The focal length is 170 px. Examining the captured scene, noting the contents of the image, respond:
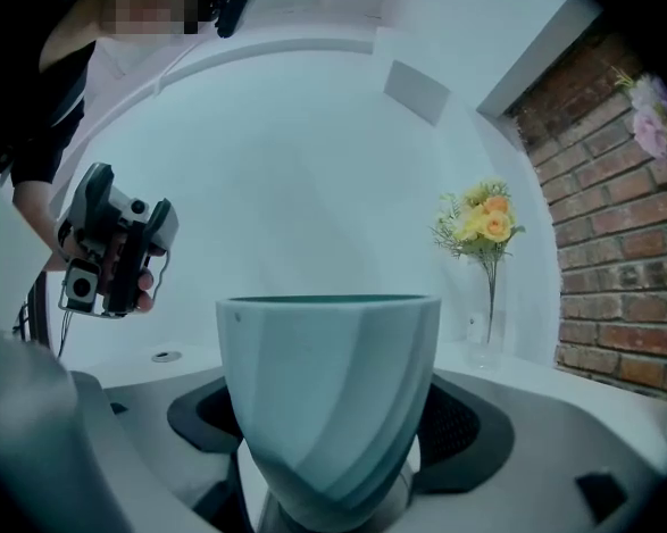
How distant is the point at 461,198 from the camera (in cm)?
26.0

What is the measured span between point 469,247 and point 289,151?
0.469 meters

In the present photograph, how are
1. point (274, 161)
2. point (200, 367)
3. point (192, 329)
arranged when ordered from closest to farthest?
point (200, 367), point (192, 329), point (274, 161)

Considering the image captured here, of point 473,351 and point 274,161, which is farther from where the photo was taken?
point 274,161

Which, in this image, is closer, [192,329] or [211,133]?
[192,329]

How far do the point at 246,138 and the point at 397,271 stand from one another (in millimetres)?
560

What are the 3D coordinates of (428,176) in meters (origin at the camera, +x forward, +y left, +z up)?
(0.427, -0.271, 0.258)

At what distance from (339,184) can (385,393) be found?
16.93 inches

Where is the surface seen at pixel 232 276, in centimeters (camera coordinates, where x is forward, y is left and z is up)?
(35.8, 23.1, -2.2)

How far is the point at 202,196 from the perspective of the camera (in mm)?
379

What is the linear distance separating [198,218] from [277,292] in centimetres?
29.3

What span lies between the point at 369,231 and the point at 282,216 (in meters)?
0.205

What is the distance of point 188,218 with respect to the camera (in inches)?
14.53

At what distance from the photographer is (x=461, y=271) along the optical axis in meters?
0.395

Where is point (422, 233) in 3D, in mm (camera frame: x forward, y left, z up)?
(400, -221, 84)

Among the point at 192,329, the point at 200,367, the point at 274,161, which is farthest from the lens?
the point at 274,161

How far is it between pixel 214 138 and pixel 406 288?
2.328 ft

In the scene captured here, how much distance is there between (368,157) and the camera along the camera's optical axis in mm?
420

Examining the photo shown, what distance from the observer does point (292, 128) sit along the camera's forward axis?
16.55 inches

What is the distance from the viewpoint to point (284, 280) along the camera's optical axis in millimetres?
364

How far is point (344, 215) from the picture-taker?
39.2 cm

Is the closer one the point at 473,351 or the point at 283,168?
the point at 473,351

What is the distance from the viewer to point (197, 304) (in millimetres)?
343
